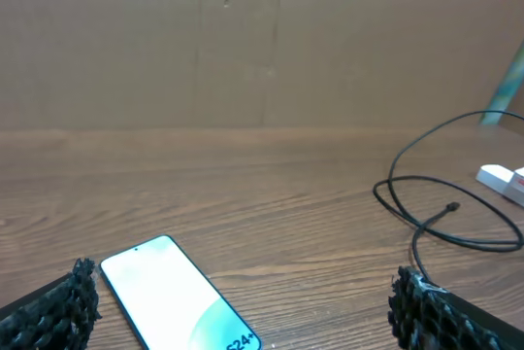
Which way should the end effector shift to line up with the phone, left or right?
left
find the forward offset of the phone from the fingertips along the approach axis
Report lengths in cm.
11.1 centimetres
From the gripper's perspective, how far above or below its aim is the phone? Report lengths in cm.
14.7 centimetres down
